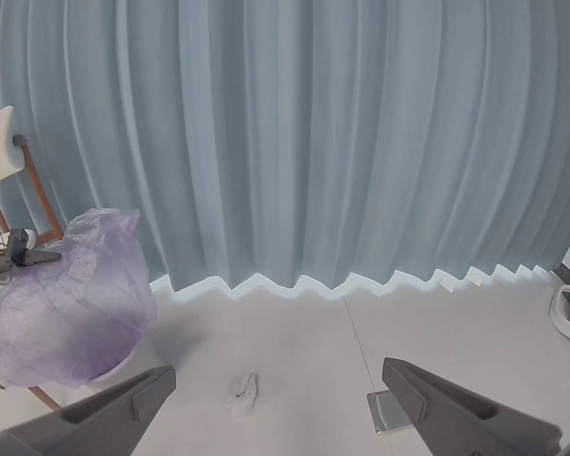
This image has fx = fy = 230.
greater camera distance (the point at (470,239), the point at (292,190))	the point at (470,239)
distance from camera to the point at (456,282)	87 cm
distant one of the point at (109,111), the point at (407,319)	the point at (407,319)
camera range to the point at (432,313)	72 cm
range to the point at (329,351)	62 cm
